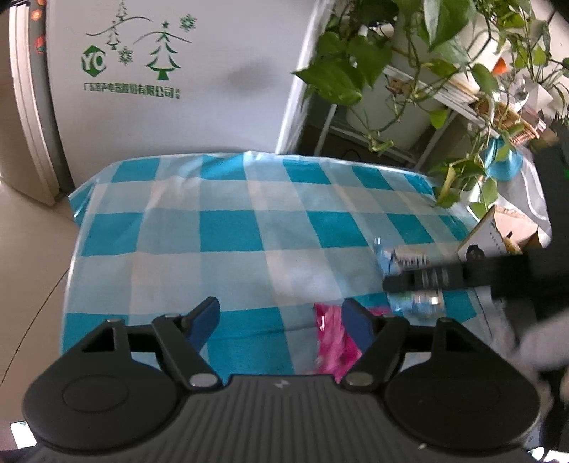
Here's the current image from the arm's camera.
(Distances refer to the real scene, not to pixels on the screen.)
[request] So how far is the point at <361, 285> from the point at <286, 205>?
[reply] Around 0.118 metres.
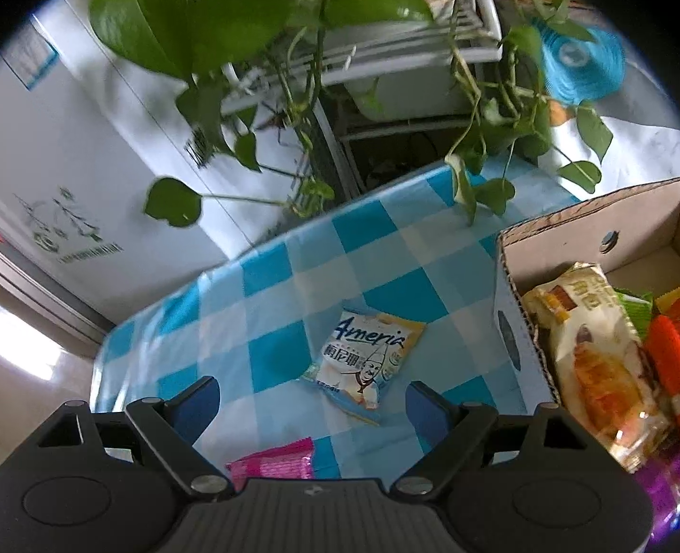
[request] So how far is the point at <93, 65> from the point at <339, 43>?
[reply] Around 0.205 metres.
